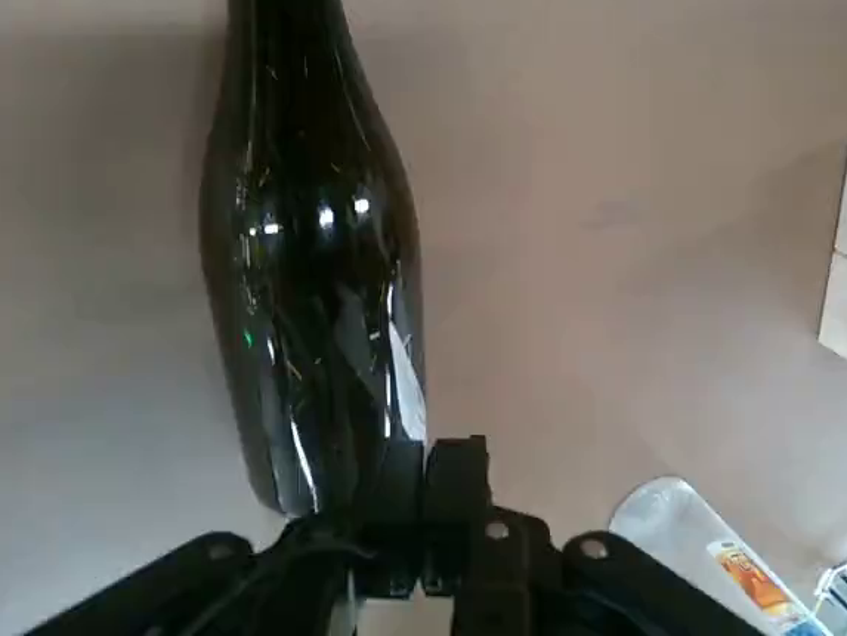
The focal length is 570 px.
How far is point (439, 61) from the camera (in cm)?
25.7
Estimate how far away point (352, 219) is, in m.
0.20
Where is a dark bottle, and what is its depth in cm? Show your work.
Position in the image: (308, 213)
Edges: (202, 222), (414, 214)
Size in the image = sqrt((414 - 202)**2 + (222 - 214)**2) = 212 px
Physical size ~ 7.7 cm
Distance = focal length * physical size / size in the image = 570 * 7.7 / 212 = 20.7 cm
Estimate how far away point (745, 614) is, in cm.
40.3
